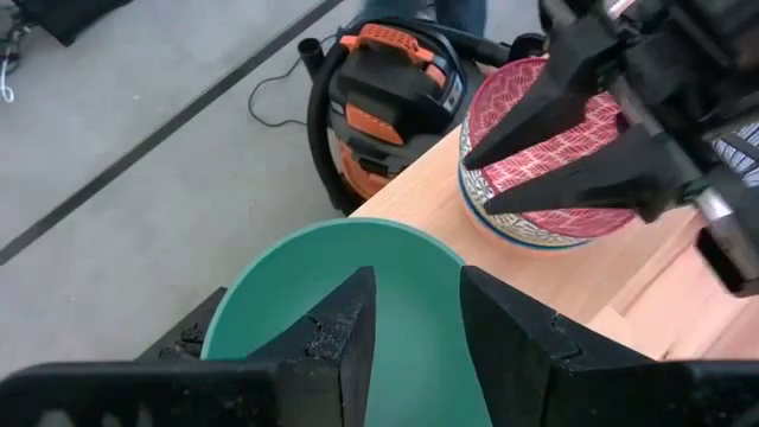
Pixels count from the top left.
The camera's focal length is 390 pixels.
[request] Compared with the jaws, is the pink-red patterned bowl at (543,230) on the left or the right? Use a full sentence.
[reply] Relative to the gripper, the pink-red patterned bowl at (543,230) is on the right.
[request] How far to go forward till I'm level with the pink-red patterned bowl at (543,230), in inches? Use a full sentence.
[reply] The forward offset of the pink-red patterned bowl at (543,230) from the gripper's fingertips along the tool axis is 4.9 inches.
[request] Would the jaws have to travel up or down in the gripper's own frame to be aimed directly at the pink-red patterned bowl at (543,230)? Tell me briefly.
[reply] Move the gripper down.
